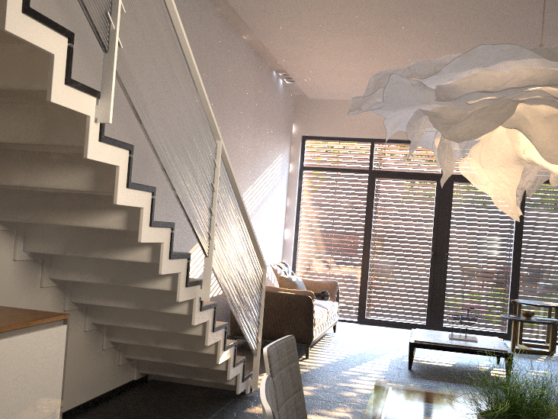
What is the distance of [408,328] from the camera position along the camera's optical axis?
1042 cm

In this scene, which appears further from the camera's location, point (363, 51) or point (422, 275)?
point (422, 275)

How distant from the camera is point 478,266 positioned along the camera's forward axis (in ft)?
33.8

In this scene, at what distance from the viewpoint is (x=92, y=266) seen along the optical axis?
4.01 meters

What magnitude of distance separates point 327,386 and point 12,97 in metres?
4.19

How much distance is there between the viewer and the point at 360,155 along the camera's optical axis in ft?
35.4

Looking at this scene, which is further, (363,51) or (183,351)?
(363,51)

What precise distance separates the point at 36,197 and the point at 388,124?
6.45ft

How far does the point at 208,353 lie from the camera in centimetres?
474

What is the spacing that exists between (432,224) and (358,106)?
8.60m

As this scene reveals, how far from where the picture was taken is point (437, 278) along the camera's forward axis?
34.0ft

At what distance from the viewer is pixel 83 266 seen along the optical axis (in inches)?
158

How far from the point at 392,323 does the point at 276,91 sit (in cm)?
397

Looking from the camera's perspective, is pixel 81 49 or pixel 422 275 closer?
pixel 81 49

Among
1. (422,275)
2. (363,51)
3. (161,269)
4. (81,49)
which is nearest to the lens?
(161,269)

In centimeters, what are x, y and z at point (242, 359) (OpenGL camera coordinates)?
(-28, -117, -525)

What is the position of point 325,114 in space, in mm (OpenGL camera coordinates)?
(729, 1508, -10753)

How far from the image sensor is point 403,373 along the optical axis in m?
6.90

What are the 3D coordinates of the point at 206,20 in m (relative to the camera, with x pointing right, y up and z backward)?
(-0.70, 1.84, -6.60)

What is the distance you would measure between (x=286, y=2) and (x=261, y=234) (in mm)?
3846

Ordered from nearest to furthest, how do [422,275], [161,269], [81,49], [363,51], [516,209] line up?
[516,209], [161,269], [81,49], [363,51], [422,275]

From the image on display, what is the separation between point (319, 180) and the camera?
10900 mm

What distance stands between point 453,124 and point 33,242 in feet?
8.80
